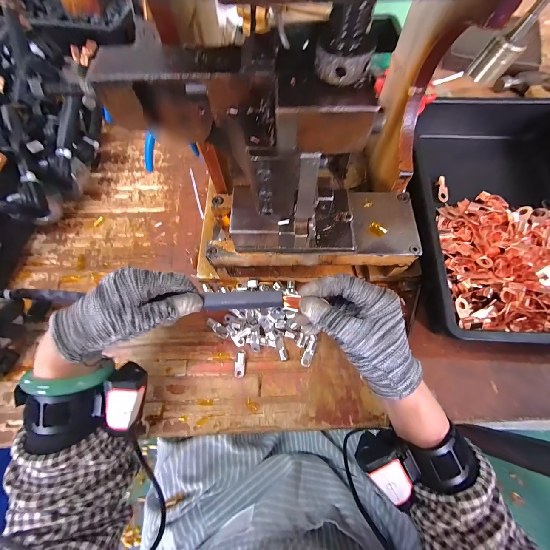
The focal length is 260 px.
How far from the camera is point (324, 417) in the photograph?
0.970 feet

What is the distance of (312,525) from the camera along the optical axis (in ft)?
1.023

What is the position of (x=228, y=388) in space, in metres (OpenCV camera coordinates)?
(-0.057, 0.140, 0.313)

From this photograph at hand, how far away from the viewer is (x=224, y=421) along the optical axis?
0.980ft

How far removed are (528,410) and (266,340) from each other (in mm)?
307

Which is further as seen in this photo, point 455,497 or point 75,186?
point 75,186

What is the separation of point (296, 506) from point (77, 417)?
0.975 ft

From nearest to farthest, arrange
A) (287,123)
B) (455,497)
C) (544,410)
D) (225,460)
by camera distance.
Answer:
(287,123), (455,497), (544,410), (225,460)

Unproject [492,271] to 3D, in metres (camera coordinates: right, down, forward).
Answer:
(0.280, -0.005, 0.328)

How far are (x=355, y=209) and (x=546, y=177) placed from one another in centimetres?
36.1

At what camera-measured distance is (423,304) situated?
0.336 m

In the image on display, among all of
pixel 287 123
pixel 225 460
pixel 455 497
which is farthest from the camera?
pixel 225 460

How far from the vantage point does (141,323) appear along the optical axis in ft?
0.750

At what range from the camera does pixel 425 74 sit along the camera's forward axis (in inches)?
10.09

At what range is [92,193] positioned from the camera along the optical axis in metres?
0.436

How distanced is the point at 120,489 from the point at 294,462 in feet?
0.759

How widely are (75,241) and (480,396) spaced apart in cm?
59.0

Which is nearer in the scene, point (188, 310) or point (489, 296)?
point (188, 310)

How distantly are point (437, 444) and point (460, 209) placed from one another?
0.320m

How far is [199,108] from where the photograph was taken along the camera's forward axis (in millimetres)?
179

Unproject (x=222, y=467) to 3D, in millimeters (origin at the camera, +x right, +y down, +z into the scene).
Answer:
(-77, 283, 376)

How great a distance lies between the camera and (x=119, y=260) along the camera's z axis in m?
0.388

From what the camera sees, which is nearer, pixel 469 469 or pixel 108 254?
pixel 469 469
